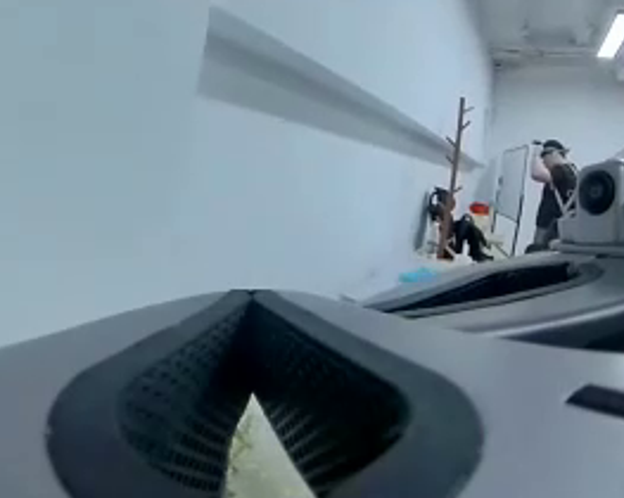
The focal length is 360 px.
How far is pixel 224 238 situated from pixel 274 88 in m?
0.46

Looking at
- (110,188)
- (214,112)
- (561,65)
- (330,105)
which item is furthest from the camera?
(561,65)

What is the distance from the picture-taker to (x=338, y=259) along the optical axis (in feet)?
5.45

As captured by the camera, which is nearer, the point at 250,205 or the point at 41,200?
the point at 41,200

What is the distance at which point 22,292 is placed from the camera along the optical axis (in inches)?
15.93

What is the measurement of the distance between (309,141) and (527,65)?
4823mm

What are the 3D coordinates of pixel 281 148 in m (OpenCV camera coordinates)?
(-0.092, -0.310, 1.086)

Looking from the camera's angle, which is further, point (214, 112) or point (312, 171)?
point (312, 171)

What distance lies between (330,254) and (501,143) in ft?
13.56

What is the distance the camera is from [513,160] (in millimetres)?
4307

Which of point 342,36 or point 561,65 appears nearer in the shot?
point 342,36

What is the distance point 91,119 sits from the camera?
401 mm

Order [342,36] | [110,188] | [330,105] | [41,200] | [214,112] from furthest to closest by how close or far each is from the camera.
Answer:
[330,105]
[342,36]
[214,112]
[110,188]
[41,200]

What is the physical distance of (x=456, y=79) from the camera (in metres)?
2.38

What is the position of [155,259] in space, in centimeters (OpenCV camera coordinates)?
(-25.8, 2.8, 57.8)

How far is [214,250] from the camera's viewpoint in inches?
37.92

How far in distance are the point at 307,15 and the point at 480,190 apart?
4567 millimetres

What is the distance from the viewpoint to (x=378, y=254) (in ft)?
6.91

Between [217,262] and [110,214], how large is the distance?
51.6 centimetres

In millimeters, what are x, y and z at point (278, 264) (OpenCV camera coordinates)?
(-111, 54, 1254)

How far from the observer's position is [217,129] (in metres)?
0.83

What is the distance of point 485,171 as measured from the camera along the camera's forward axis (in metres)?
4.70

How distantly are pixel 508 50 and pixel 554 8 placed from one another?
3.227 ft
